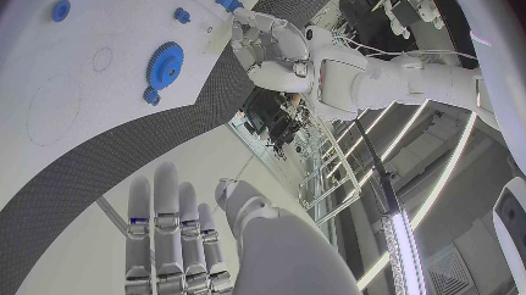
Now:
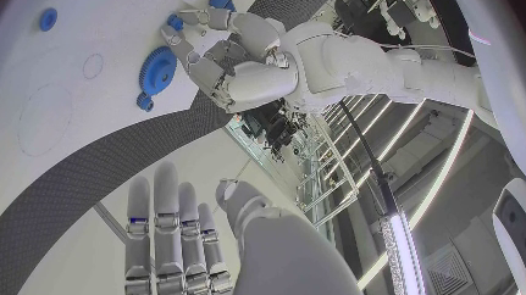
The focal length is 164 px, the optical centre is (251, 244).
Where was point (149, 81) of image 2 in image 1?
[156, 75]
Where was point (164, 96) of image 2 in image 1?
[170, 91]
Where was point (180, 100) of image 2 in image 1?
[185, 95]
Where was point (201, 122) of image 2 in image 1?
[206, 118]
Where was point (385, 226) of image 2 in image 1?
[386, 224]
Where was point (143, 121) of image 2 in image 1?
[149, 115]
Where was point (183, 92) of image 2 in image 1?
[189, 87]
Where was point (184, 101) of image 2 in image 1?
[190, 96]
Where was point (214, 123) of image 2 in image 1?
[217, 119]
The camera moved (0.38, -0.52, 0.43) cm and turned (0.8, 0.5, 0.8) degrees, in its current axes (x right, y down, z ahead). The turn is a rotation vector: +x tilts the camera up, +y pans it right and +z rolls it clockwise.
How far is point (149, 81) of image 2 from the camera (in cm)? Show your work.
Same point in image 1: (156, 75)
Lens distortion: too large to triangulate
Depth ≈ 15.3 cm
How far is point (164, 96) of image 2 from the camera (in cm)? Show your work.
Same point in image 1: (170, 91)
Lens distortion: too large to triangulate
Depth ≈ 21.6 cm
